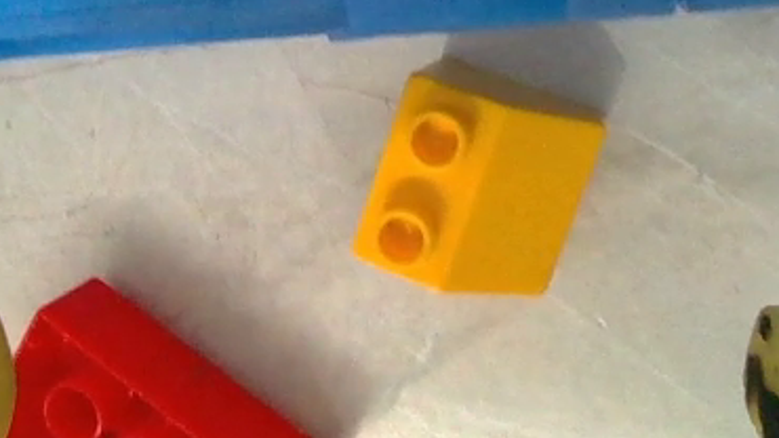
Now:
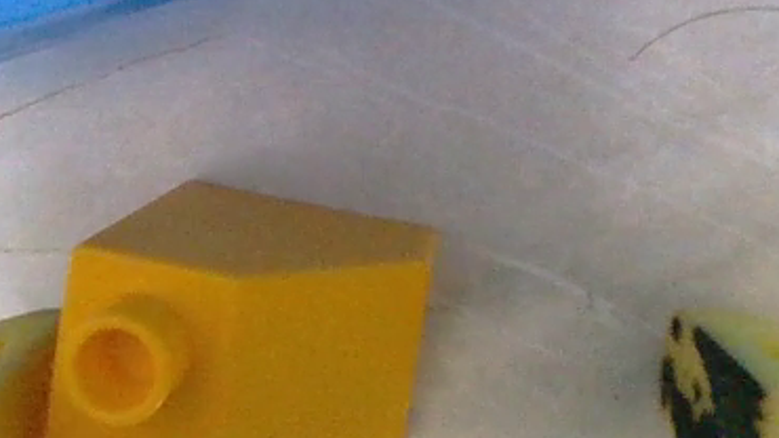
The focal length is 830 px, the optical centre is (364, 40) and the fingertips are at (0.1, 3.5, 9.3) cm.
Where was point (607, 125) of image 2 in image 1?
[734, 65]
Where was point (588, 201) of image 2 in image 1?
[710, 111]
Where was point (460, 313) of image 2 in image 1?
[613, 172]
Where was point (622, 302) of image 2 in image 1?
[721, 180]
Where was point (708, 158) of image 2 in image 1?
out of view
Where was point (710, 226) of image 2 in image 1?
out of view
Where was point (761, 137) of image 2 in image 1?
out of view
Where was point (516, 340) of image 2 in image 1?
[646, 194]
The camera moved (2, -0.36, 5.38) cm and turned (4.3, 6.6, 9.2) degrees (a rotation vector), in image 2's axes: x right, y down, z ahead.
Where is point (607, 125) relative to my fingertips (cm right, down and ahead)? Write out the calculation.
Same point in image 1: (734, 65)
Lens distortion: small
With the camera's turn undone = (734, 65) rotated by (-4.3, -6.6, -9.2) degrees = (630, 75)
Shift in y = 75 - 125 = -50 px
Pixels from centre = 75 - 40 = 35 px
Depth = (focal length × move down - pixels from centre × move ahead) / shift = (830 × (-0.36) - 35 × 5.38) / (-50) = (-298.8 - 188.3) / (-50) = -487.1 / (-50) = 9.7 cm
Right of the camera = (x - centre x) × depth / focal length = (607 - 364) × 9.7 / 830 = 2.8 cm
Down from the camera = (y - centre y) × depth / focal length = (125 - 40) × 9.7 / 830 = 1.0 cm
From the fingertips = (right, down, depth) - fingertips = (2.8, 1.0, 9.7) - (0.1, 3.5, 9.3) = (2.7, -2.5, 0.4) cm
Would closing now pinch that exact spot? no
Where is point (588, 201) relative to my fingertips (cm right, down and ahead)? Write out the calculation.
Same point in image 1: (710, 111)
Lens distortion: small
With the camera's turn undone = (710, 111) rotated by (-4.3, -6.6, -9.2) degrees = (616, 123)
Shift in y = 123 - 201 = -78 px
Pixels from centre = 123 - 40 = 83 px
Depth = (focal length × move down - pixels from centre × move ahead) / shift = (830 × (-0.36) - 83 × 5.38) / (-78) = (-298.8 - 446.54) / (-78) = -745.34 / (-78) = 9.6 cm
Right of the camera = (x - centre x) × depth / focal length = (588 - 364) × 9.6 / 830 = 2.6 cm
Down from the camera = (y - centre y) × depth / focal length = (201 - 40) × 9.6 / 830 = 1.9 cm
From the fingertips = (right, down, depth) - fingertips = (2.6, 1.9, 9.6) - (0.1, 3.5, 9.3) = (2.5, -1.6, 0.3) cm
Would closing now pinch that exact spot? maybe
